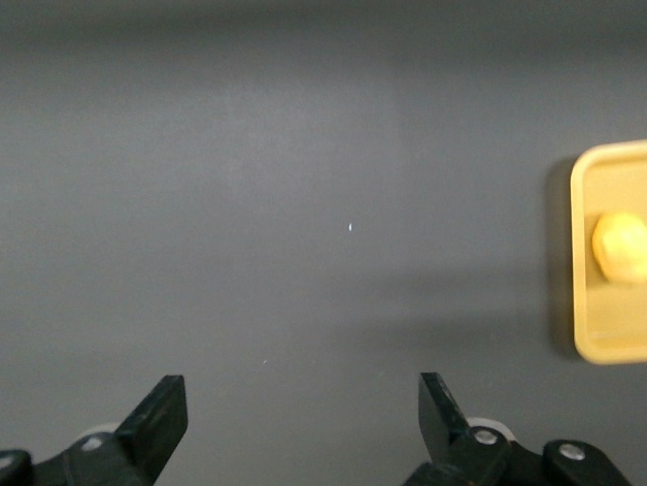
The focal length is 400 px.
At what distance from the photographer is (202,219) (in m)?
0.530

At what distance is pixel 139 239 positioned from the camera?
540 mm

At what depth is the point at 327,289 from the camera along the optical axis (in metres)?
0.528

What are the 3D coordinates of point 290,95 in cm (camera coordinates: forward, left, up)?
(50.3, 4.2, 18.5)

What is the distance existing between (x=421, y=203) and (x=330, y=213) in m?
0.117

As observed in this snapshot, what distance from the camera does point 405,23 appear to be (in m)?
0.482

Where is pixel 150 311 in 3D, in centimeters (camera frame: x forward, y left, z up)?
(55.1, 23.8, -9.4)

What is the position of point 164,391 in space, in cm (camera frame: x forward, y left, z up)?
(13.5, 5.4, -5.0)

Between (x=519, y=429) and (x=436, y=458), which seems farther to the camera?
(x=519, y=429)

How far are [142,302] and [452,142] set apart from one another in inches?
18.20

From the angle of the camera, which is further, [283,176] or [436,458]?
[283,176]

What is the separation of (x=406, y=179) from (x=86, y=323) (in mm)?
483

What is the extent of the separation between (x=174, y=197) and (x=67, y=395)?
335 millimetres

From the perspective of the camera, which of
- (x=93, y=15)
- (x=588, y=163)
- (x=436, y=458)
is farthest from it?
(x=93, y=15)

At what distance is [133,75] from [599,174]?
59.6 cm

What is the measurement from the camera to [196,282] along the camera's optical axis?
21.29 inches

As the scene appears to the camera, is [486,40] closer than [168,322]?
Yes

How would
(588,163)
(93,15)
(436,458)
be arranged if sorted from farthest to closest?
(93,15), (588,163), (436,458)

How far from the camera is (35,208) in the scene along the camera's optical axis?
545 mm

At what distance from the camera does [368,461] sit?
1.812 ft

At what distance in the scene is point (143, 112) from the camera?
0.519 metres

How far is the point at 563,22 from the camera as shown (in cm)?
46.8

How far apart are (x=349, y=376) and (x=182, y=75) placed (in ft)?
1.472
